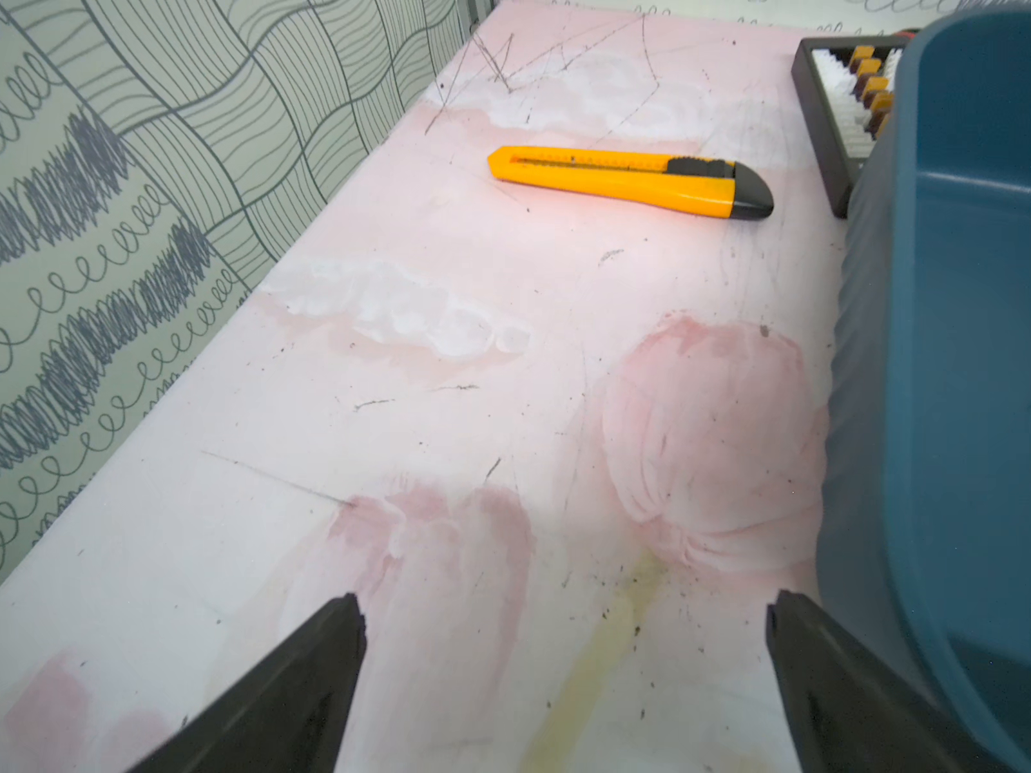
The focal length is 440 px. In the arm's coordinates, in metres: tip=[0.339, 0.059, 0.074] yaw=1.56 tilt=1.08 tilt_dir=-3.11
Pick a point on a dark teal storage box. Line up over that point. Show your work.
Dark teal storage box: at (1007, 549)
Where the gripper would land: (581, 647)
Offset right in the picture ≈ 0.138 m
Offset up in the picture ≈ 0.024 m
Picture right, in the arm's axes = (cos(yaw), sin(yaw)) = (cos(1.56), sin(1.56)) = (0.011, 1.000)
Picture up, in the arm's axes = (-sin(yaw), cos(yaw)) = (-1.000, 0.011)
Move = offset right · picture right + offset up · picture up = 0.138 · (0.011, 1.000) + 0.024 · (-1.000, 0.011) = (-0.022, 0.138) m
Goal = tip + move = (0.339, 0.059) + (-0.022, 0.138) = (0.317, 0.197) m
Distance to move = √((-0.022)² + 0.138²) = 0.140 m
Already lined up (within 0.02 m)? 0.140 ≥ 0.02, so no
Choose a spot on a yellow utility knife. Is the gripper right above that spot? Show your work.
Yellow utility knife: at (702, 186)
Where the gripper would land: (581, 647)
Offset right in the picture ≈ 0.067 m
Offset up in the picture ≈ 0.192 m
Picture right, in the arm's axes = (cos(yaw), sin(yaw)) = (cos(1.56), sin(1.56)) = (0.011, 1.000)
Picture up, in the arm's axes = (-sin(yaw), cos(yaw)) = (-1.000, 0.011)
Move = offset right · picture right + offset up · picture up = 0.067 · (0.011, 1.000) + 0.192 · (-1.000, 0.011) = (-0.191, 0.069) m
Goal = tip + move = (0.339, 0.059) + (-0.191, 0.069) = (0.148, 0.128) m
Distance to move = √((-0.191)² + 0.069²) = 0.203 m
Lined up (within 0.02 m)? 0.203 ≥ 0.02, so no
